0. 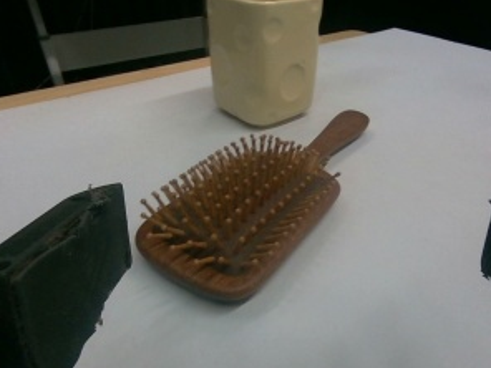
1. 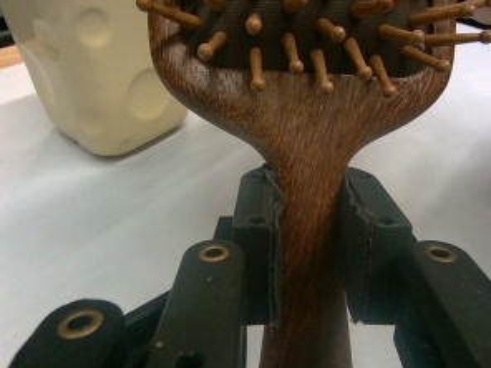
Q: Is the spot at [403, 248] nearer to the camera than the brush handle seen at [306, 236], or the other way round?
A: the spot at [403, 248]
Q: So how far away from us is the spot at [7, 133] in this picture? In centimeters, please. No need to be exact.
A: 28 cm
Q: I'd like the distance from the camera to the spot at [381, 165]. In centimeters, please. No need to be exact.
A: 25 cm
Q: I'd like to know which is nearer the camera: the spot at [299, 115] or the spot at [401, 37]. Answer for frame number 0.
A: the spot at [299, 115]
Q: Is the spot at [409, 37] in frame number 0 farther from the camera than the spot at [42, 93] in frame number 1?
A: yes
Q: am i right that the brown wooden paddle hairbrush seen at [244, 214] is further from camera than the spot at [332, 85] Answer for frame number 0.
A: no
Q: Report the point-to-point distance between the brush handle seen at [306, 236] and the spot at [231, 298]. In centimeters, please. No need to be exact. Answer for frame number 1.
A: 3 cm
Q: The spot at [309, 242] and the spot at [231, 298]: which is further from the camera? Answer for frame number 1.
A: the spot at [309, 242]
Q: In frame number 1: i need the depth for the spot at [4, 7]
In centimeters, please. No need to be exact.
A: 21 cm
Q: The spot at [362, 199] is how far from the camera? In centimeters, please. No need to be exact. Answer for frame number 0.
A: 26 cm
